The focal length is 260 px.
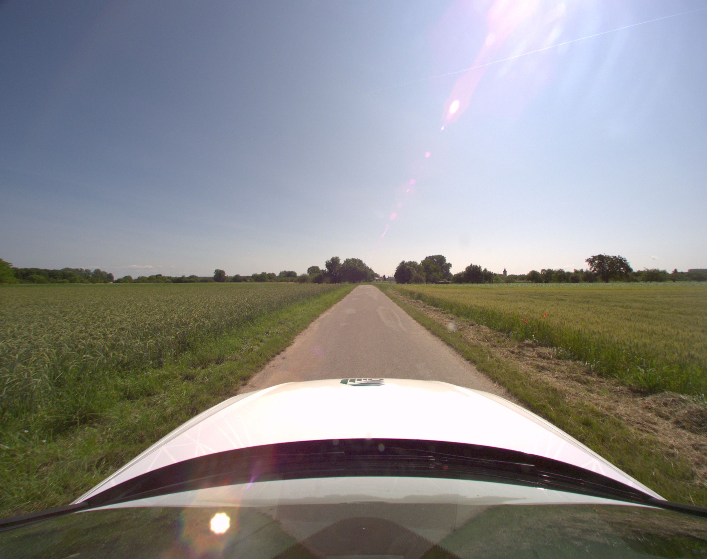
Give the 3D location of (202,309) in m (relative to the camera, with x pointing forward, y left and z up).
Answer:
(7.93, 4.68, -0.94)

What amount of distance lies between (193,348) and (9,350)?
2.35 m

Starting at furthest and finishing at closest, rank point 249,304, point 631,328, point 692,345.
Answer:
point 249,304
point 631,328
point 692,345

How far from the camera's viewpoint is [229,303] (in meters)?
9.31

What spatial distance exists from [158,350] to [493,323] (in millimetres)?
8081

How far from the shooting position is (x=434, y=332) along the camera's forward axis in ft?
24.1

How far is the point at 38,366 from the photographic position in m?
3.03

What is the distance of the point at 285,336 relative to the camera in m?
6.73

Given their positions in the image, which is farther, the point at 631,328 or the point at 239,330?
the point at 239,330

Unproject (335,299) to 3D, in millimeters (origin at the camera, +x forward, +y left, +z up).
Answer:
(18543, 1645, -1455)

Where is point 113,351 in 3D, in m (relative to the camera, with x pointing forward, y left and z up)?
(4.25, 3.95, -1.17)

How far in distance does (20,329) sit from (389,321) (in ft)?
28.9

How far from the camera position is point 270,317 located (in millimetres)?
9263

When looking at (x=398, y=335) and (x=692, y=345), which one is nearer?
(x=692, y=345)

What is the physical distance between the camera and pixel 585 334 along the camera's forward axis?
4670mm

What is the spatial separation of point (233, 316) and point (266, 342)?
1.72 m

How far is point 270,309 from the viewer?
1023 centimetres

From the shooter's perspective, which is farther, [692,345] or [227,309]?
[227,309]

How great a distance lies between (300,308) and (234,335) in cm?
607

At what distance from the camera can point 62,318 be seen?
6464 millimetres

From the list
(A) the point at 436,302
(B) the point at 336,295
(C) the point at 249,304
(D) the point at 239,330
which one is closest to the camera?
(D) the point at 239,330

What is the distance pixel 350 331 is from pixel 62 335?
5.84m

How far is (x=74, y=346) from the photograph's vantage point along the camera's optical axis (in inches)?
155
